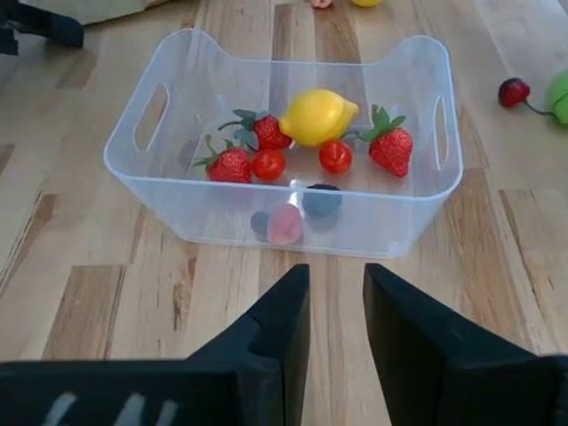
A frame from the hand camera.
### How far back from the lens is pixel 348,221? A rough figure will do.
Somewhere near 0.23 m.

### Between pixel 72,94 and pixel 226,337, how far is it? A rough figure will do.
It comes to 0.39 m.

### Give me the depth of pixel 226,337. A rough figure will do.
Around 0.07 m.

